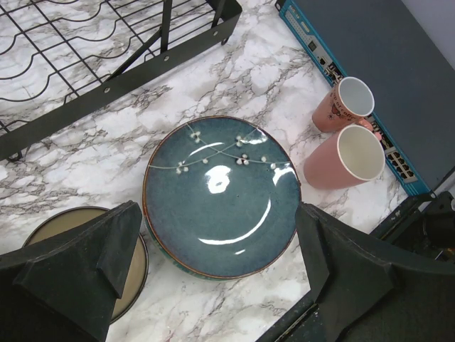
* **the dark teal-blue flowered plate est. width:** 0.212 meters.
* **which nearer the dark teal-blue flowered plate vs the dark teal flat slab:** The dark teal-blue flowered plate.
